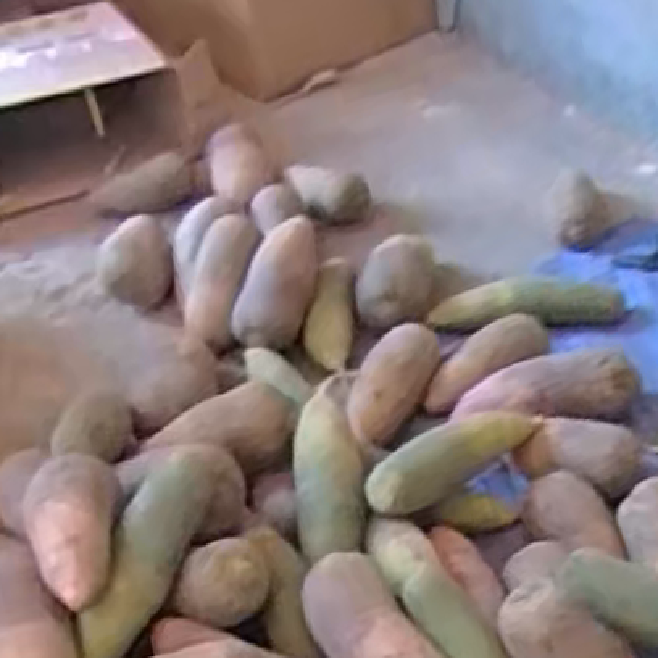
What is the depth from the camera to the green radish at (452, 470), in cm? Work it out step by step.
Edge pixels: (373, 512), (514, 411)
Actual size across the line of sight: about 15.5 cm
Size in pixels = sqrt((514 - 373)^2 + (512 - 411)^2) = 173 px
Focal length: about 1110 px
Depth = focal length * actual size / size in pixels = 1110 * 15.5 / 173 = 99.5 cm
